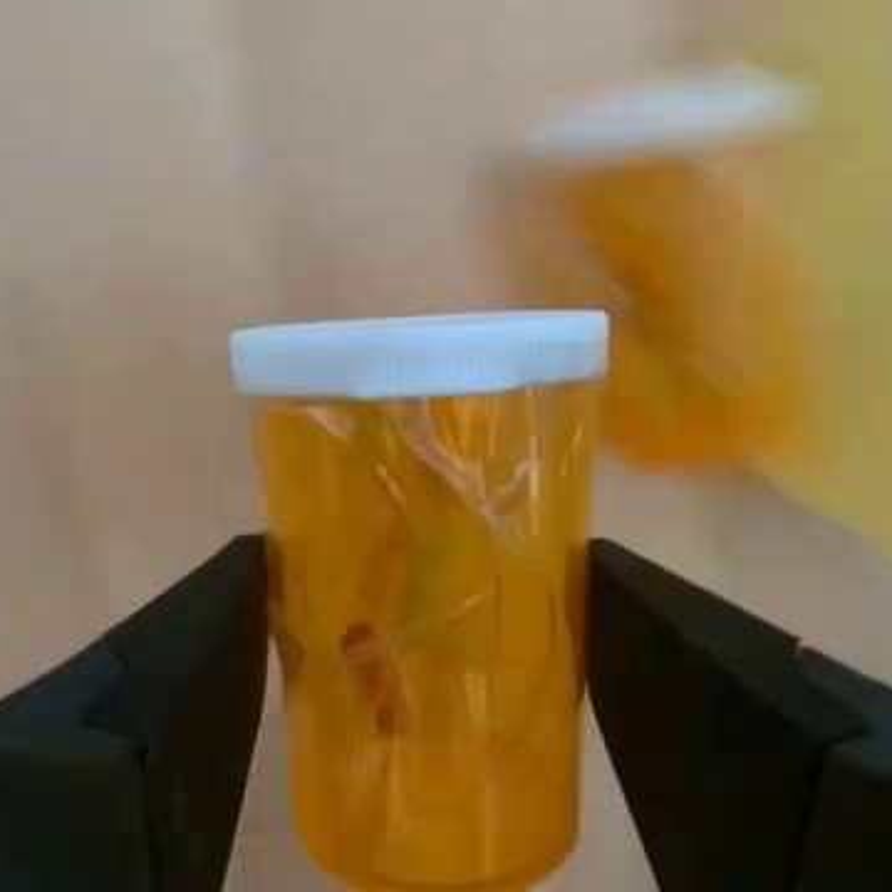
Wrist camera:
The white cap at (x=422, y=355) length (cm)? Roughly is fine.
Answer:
4
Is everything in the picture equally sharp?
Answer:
No, the background is heavily blurred, while the container in the gripper is clearer.
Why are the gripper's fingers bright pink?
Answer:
They aren't pink; they're black.
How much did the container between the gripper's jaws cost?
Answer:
Can't tell from the photo.
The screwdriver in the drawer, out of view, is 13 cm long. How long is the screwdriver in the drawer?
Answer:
The screwdriver is 13 cm long.
